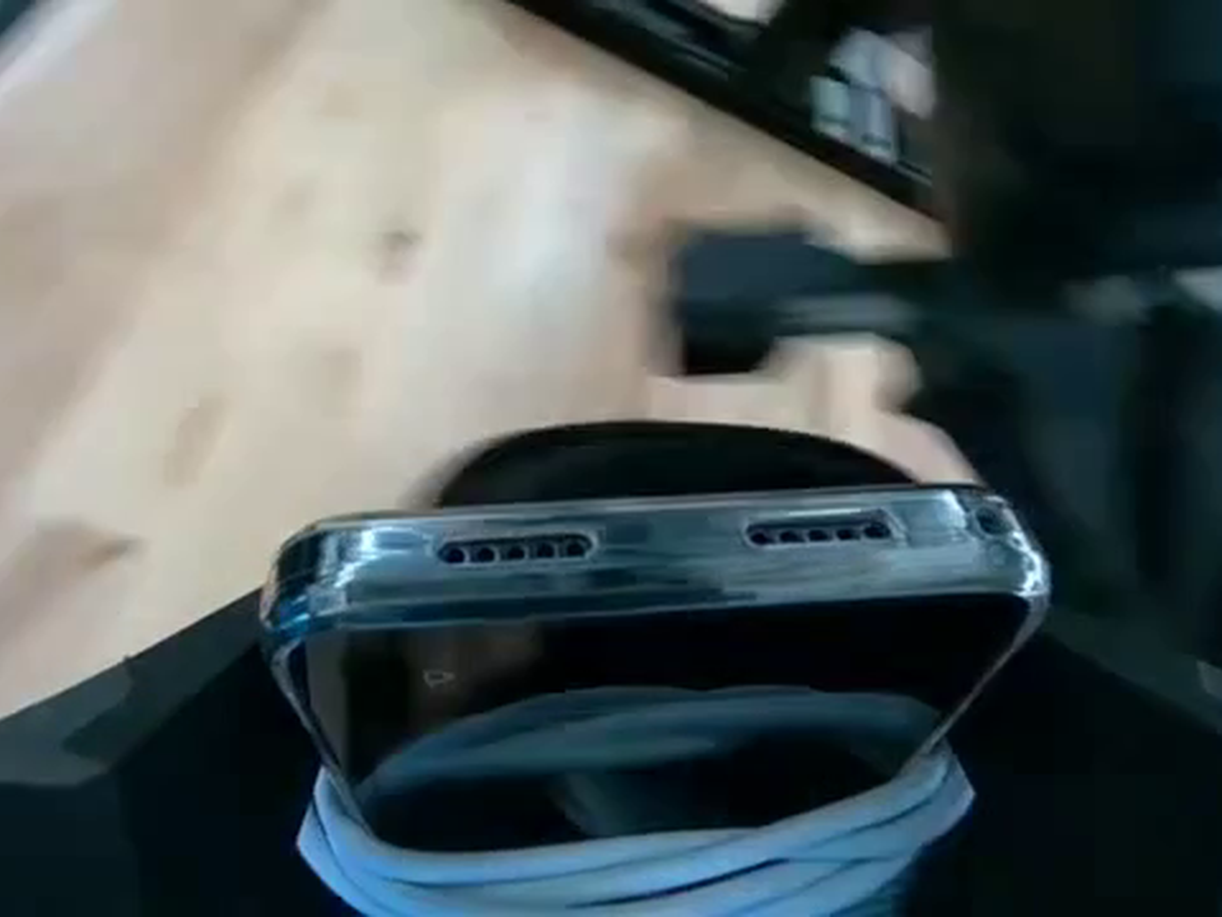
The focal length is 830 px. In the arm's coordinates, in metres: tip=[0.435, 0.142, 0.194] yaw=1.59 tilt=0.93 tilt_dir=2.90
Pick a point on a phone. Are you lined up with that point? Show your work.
Phone: pixel (640, 612)
Going straight down, the gripper lands at: (398, 800)
Gap right in the image ≈ -0.017 m, after correcting for the viewing angle (in raw pixels, the point is right of the landing spot)
Gap up in the image ≈ -0.016 m, after correcting for the viewing angle (in raw pixels, the point is above the landing spot)
Image right, in the arm's axes = (cos(yaw), sin(yaw)) = (cos(1.59), sin(1.59)) = (-0.019, 1.000)
Image up, in the arm's axes = (-sin(yaw), cos(yaw)) = (-1.000, -0.019)
Move = gap right × image right + gap up × image up = -0.017 × (-0.019, 1.000) + (-0.016) × (-1.000, -0.019) = (0.016, -0.017) m
New position = tip + move = (0.435, 0.142) + (0.016, -0.017) = (0.451, 0.125) m
Distance to move = √(0.016² + (-0.017)²) = 0.023 m
Lined up (within 0.02 m)? 0.023 ≥ 0.02, so no
